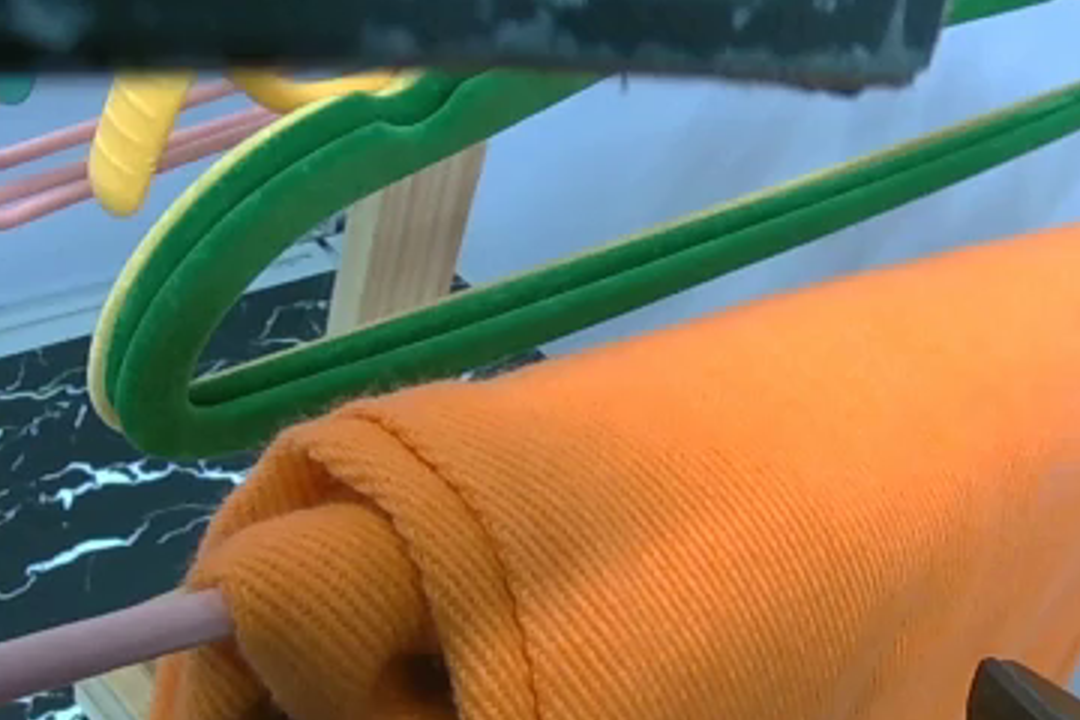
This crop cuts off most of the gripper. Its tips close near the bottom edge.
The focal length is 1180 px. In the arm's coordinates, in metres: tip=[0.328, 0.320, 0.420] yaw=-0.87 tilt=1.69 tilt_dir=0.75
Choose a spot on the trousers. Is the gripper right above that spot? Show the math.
Trousers: pixel (793, 493)
Spot straight below the gripper: (699, 688)
Error right in the picture ≈ 0.000 m
Error up in the picture ≈ 0.006 m
Picture right, in the arm's axes = (cos(yaw), sin(yaw)) = (cos(-0.87), sin(-0.87)) = (0.645, -0.764)
Picture up, in the arm's axes = (-sin(yaw), cos(yaw)) = (0.764, 0.645)
Move = error right × picture right + error up × picture up = 0.000 × (0.645, -0.764) + 0.006 × (0.764, 0.645) = (0.005, 0.004) m
New position = tip + move = (0.328, 0.320) + (0.005, 0.004) = (0.333, 0.324) m
Distance to move = √(0.005² + 0.004²) = 0.006 m
Lined up (within 0.02 m)? 0.006 < 0.02, so yes
